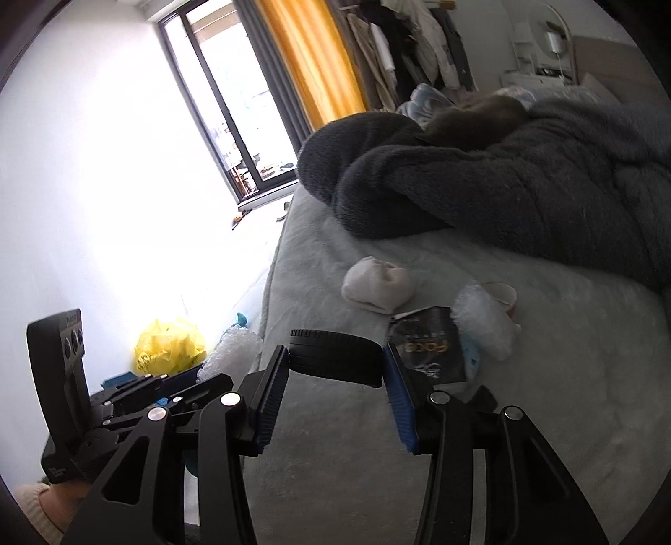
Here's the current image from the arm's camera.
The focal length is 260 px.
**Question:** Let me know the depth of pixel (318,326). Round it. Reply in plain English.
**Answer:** In camera coordinates, pixel (318,326) has a depth of 26 centimetres.

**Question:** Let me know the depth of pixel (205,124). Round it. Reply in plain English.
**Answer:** In camera coordinates, pixel (205,124) has a depth of 176 centimetres.

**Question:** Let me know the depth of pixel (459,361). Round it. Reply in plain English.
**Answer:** In camera coordinates, pixel (459,361) has a depth of 15 centimetres.

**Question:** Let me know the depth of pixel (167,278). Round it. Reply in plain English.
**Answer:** In camera coordinates, pixel (167,278) has a depth of 118 centimetres.

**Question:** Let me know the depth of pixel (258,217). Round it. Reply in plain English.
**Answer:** In camera coordinates, pixel (258,217) has a depth of 195 centimetres.

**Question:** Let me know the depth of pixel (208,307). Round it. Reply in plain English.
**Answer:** In camera coordinates, pixel (208,307) has a depth of 123 centimetres.

